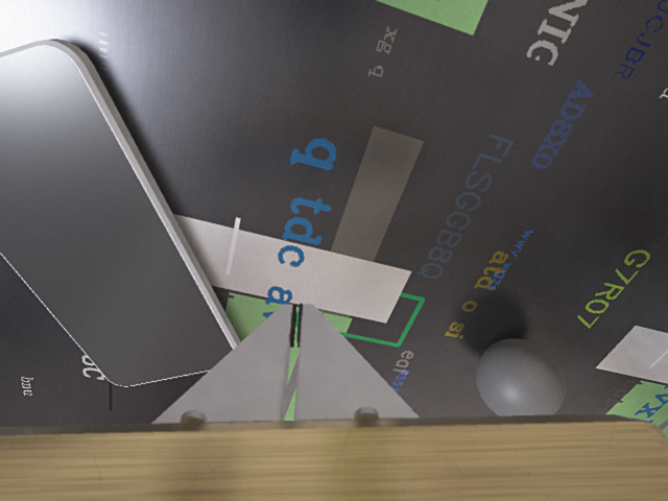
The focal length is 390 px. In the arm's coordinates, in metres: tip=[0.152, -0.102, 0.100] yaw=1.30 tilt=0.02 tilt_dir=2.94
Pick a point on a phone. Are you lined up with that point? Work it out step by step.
Phone: at (98, 224)
Spot straight below the gripper: (305, 229)
Gap right in the picture ≈ -0.081 m
Gap up in the picture ≈ 0.009 m
Picture right, in the arm's axes = (cos(yaw), sin(yaw)) = (cos(1.30), sin(1.30)) = (0.267, 0.964)
Picture up, in the arm's axes = (-sin(yaw), cos(yaw)) = (-0.964, 0.267)
Move = gap right * picture right + gap up * picture up = -0.081 * (0.267, 0.964) + 0.009 * (-0.964, 0.267) = (-0.030, -0.076) m
Target = tip + move = (0.152, -0.102) + (-0.030, -0.076) = (0.122, -0.178) m
Length of the move = sqrt((-0.030)^2 + (-0.076)^2) = 0.082 m
Lined up (within 0.02 m)? 0.082 >= 0.02, so no
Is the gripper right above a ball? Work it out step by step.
Ball: at (520, 379)
Spot straight below the gripper: (305, 229)
Gap right in the picture ≈ 0.095 m
Gap up in the picture ≈ -0.062 m
Picture right, in the arm's axes = (cos(yaw), sin(yaw)) = (cos(1.30), sin(1.30)) = (0.267, 0.964)
Picture up, in the arm's axes = (-sin(yaw), cos(yaw)) = (-0.964, 0.267)
Move = gap right * picture right + gap up * picture up = 0.095 * (0.267, 0.964) + (-0.062) * (-0.964, 0.267) = (0.085, 0.075) m
Target = tip + move = (0.152, -0.102) + (0.085, 0.075) = (0.237, -0.027) m
Length of the move = sqrt(0.085^2 + 0.075^2) = 0.113 m
Lined up (within 0.02 m)? 0.113 >= 0.02, so no
